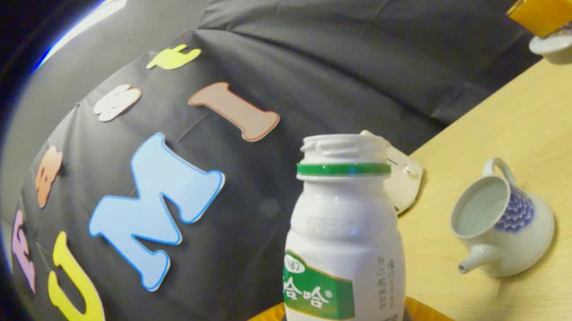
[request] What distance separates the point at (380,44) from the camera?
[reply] Roughly 57.2 centimetres from the viewpoint.
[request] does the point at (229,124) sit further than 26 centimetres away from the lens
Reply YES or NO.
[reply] YES.
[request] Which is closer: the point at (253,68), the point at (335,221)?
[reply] It looks like the point at (335,221) is nearer.
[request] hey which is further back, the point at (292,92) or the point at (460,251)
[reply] Farther: the point at (292,92)
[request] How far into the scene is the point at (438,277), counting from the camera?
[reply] The camera is 19.4 centimetres from the point at (438,277).
